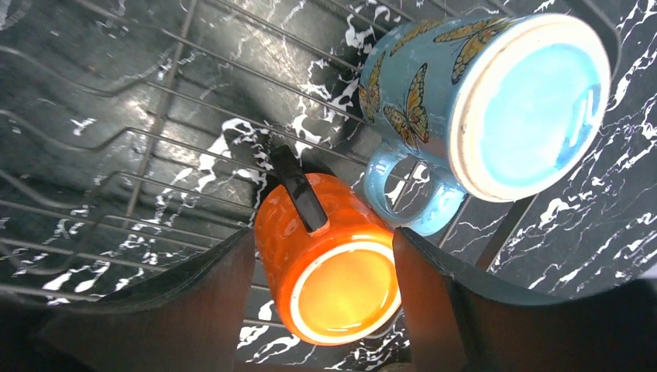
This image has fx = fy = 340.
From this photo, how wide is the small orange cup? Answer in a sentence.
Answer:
The true width of the small orange cup is 3.0 in.
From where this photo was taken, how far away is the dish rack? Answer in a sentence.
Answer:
The range from the camera to the dish rack is 9.5 in.
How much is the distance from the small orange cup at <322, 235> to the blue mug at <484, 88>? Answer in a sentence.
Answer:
The distance from the small orange cup at <322, 235> to the blue mug at <484, 88> is 4.1 in.
